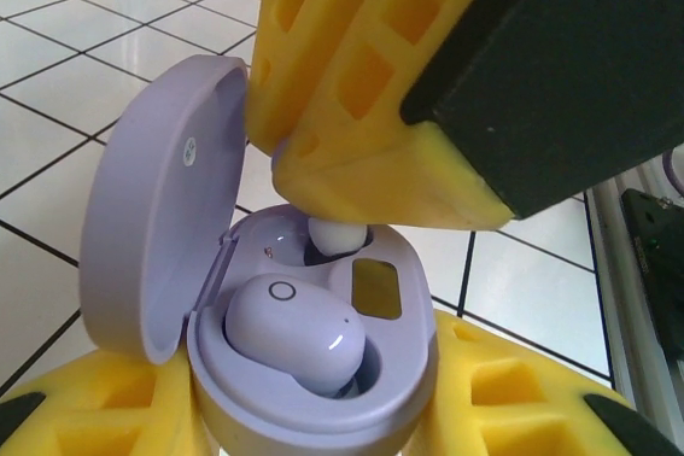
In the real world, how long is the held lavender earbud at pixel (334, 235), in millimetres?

11mm

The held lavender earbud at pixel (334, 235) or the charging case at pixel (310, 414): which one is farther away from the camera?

the held lavender earbud

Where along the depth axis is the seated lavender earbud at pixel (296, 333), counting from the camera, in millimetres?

66mm

